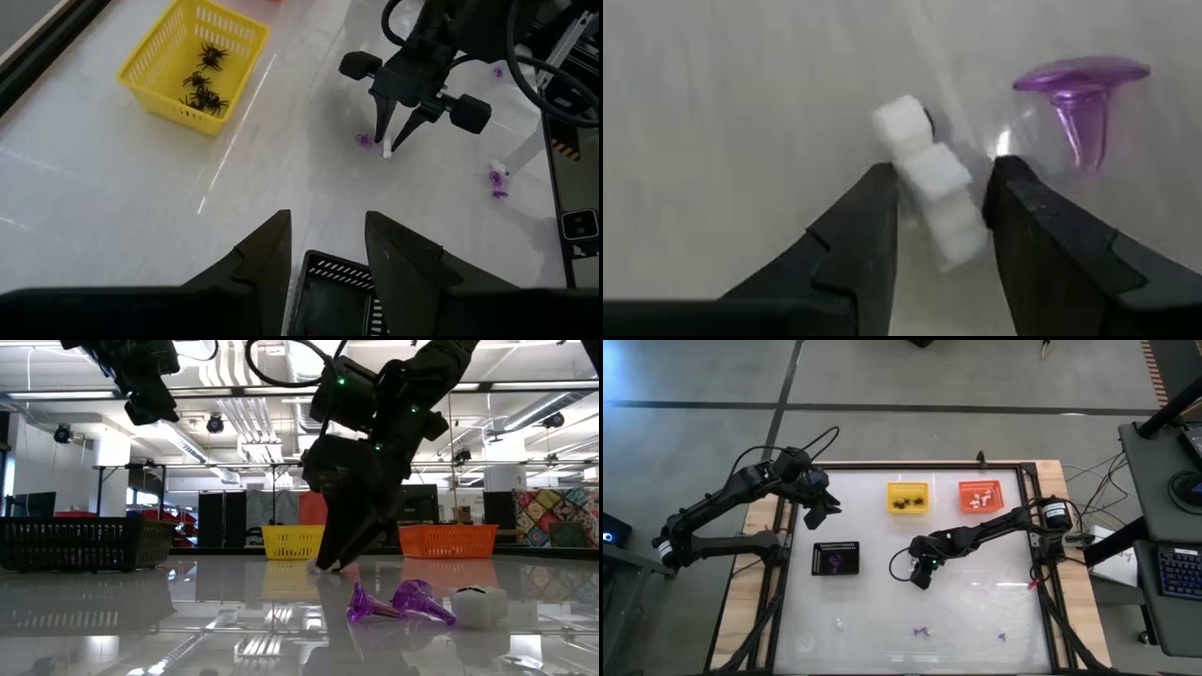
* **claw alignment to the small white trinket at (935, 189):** 0.006 m left, 0.008 m up.
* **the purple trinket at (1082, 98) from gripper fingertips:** 0.034 m.
